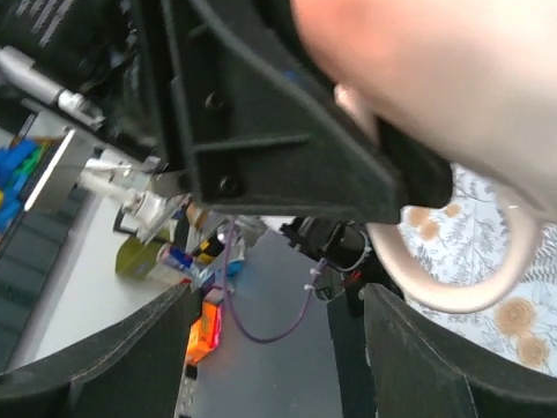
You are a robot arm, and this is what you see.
the point at (317, 411) range from camera (m) = 0.596
depth at the point at (214, 98) (m) = 0.160
deeper object, the point at (27, 329) vs the point at (505, 34) = point at (27, 329)
depth to the point at (481, 60) (m) = 0.073
